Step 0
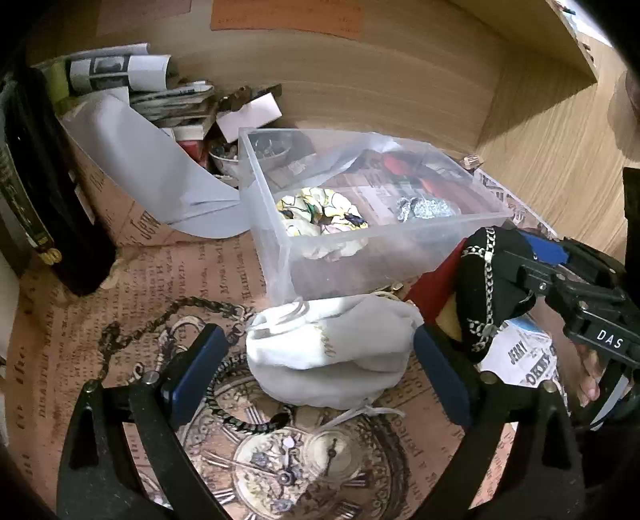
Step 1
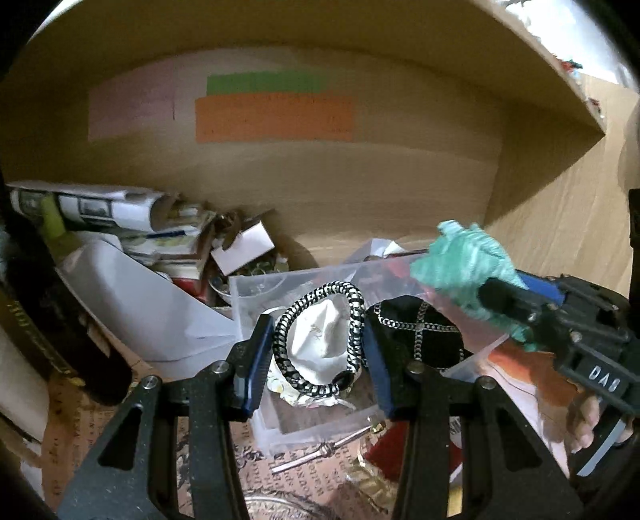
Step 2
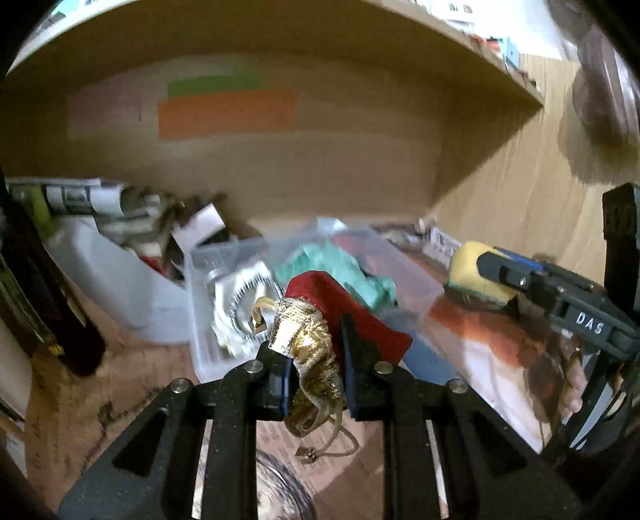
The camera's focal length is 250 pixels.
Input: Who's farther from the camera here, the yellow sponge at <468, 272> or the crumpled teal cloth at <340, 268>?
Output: crumpled teal cloth
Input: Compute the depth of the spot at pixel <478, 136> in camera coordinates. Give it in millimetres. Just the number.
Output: 342
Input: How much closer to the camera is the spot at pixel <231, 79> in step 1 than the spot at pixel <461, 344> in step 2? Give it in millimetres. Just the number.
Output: 38
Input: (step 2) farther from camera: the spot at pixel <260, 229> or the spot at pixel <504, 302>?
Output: spot at pixel <260, 229>
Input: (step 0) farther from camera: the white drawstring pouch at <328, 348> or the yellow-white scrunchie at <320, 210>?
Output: yellow-white scrunchie
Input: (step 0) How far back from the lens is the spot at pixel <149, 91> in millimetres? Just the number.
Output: 147
